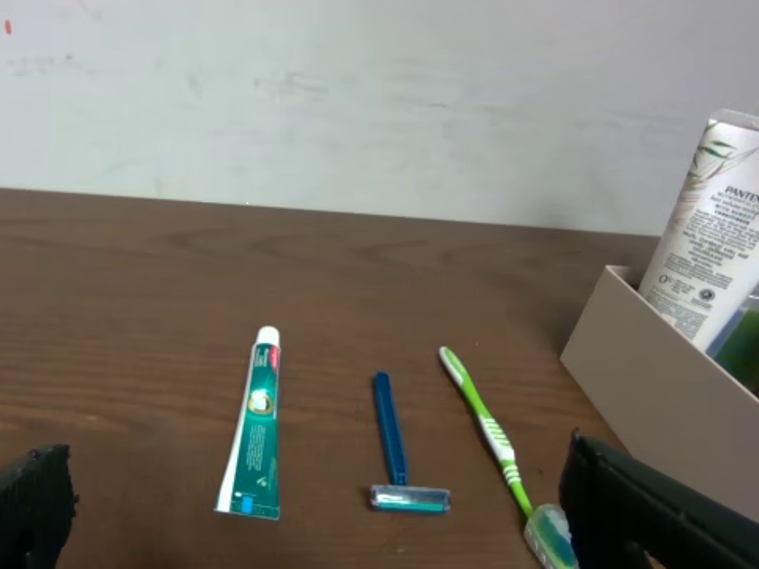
Taking the tube seen at (740, 215) as the starting point, is the green toothbrush seen at (547, 531) up or down in the frame?
Answer:
Down
As the image shows it, is the green toothbrush seen at (547, 531) left or right of the tube seen at (740, 215)?
Answer:
Left
gripper goes 10 centimeters forward, fingertips past the tube seen at (740, 215)? Yes or no?
Answer:
No
Moving forward 4 centimeters, would the gripper's fingertips go farther than the green toothbrush seen at (547, 531)? Yes or no?
Answer:
No
